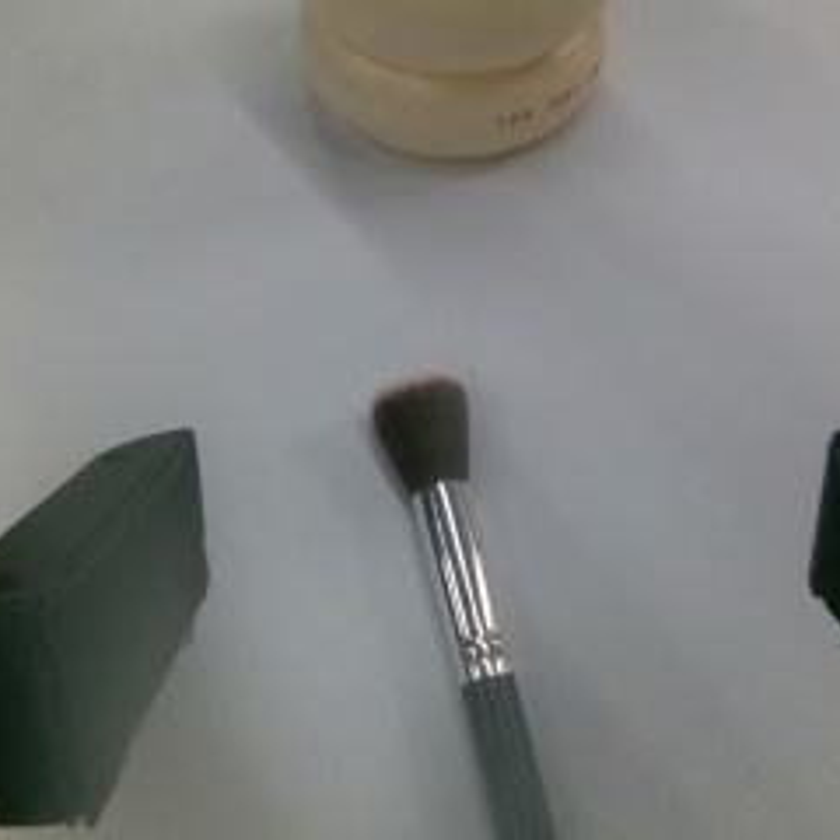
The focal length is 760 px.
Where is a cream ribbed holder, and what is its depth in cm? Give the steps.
Position in the image: (456, 78)
Opposite edges: (313, 78), (596, 78)
Span in the image = 596 − 313 = 283 px
True span ≈ 9.0 cm
Distance from the camera = focal length × true span / span in the image = 760 × 9.0 / 283 = 24.2 cm
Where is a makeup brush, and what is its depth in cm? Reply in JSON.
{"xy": [421, 411], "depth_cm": 18.3}
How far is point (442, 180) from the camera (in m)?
0.244
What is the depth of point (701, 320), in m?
0.218
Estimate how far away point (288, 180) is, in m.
0.244
